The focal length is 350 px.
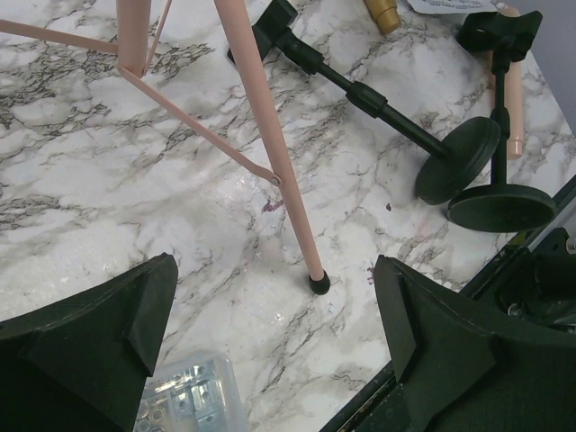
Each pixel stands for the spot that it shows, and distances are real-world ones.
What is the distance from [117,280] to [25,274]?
208 mm

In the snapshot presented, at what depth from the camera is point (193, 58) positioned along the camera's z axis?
0.346 metres

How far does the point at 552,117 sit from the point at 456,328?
698 millimetres

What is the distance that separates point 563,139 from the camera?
606 mm

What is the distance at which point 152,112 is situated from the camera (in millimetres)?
320

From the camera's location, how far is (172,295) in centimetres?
14.6

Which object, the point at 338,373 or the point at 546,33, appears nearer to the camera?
the point at 338,373

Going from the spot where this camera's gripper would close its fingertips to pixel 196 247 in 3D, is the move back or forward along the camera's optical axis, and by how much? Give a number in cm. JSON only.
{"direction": "forward", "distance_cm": 16.7}

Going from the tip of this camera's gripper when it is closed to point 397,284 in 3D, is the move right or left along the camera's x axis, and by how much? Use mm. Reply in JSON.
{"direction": "right", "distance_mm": 43}

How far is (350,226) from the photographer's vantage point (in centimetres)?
38.8

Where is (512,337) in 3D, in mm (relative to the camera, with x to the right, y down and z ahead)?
(41, 22, 65)

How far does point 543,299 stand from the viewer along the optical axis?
486 millimetres

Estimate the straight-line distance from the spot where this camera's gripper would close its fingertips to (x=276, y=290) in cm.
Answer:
19.7

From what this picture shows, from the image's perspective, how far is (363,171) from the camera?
16.09 inches

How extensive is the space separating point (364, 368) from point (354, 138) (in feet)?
0.835

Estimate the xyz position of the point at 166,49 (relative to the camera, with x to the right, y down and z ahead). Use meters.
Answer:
(-0.119, -0.165, 0.336)

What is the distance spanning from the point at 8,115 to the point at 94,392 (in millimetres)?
282

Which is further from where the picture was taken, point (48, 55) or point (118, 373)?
point (48, 55)

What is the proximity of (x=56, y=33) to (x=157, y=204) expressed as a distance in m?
0.139

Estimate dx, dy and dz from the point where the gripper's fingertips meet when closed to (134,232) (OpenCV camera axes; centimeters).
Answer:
(-12.5, -0.9, 14.7)

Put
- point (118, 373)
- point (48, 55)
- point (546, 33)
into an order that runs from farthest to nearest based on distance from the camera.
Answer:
point (546, 33) → point (48, 55) → point (118, 373)

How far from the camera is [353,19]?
0.445 metres

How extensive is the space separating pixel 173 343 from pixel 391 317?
0.223 meters

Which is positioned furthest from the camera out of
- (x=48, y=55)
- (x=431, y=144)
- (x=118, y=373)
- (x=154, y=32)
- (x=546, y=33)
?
(x=546, y=33)

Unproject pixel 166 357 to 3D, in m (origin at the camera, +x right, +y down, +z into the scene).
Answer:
(-0.103, 0.114, 0.290)

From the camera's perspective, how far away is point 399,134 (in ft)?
1.453
